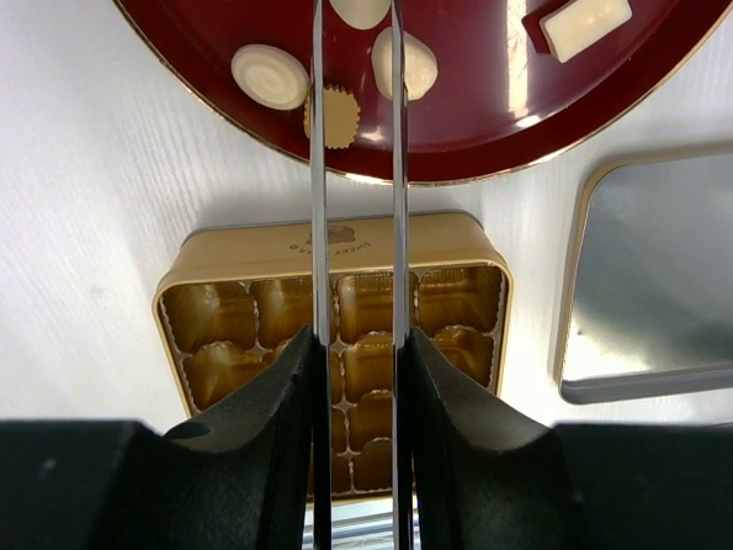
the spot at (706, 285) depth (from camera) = 32.1 centimeters
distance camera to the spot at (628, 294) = 32.0 centimeters
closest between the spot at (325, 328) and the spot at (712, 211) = The spot at (325, 328)
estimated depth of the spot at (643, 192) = 28.2 centimeters
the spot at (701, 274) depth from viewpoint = 31.6 centimeters
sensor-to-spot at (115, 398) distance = 33.9 centimeters
